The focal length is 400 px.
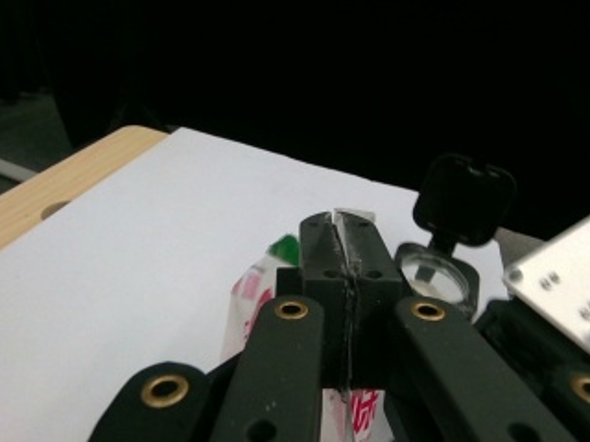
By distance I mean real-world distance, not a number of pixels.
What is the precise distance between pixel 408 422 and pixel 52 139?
2257 mm

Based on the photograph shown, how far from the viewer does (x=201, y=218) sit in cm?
47.9

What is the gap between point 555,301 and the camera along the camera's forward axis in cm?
19.5

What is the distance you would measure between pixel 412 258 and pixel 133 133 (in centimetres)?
50.9

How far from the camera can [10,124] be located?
1.973 m

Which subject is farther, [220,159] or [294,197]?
[220,159]

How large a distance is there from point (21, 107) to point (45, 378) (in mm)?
2334

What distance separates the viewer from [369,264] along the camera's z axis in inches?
3.47

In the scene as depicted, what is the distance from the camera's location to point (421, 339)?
0.210 ft

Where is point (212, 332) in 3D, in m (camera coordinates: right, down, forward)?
(-0.072, 0.098, 0.352)

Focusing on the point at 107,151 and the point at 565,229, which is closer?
the point at 107,151

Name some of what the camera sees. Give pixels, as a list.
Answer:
- pouch [247, 301]

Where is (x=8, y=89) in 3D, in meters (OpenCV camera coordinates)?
(-1.496, -0.689, 2.087)

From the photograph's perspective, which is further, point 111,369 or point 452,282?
point 452,282

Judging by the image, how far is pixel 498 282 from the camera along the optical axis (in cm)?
46.5

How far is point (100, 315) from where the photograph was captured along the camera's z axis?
1.144 ft

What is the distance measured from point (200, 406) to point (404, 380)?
36mm

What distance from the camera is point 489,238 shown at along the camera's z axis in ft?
1.163
